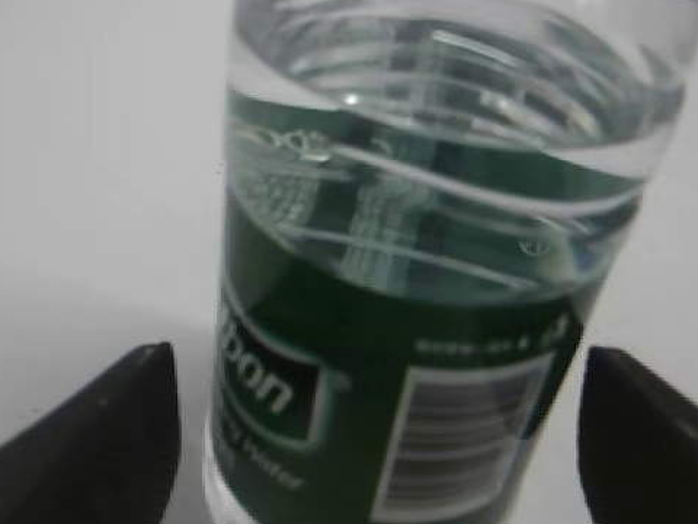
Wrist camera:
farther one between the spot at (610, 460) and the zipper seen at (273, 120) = Not in view.
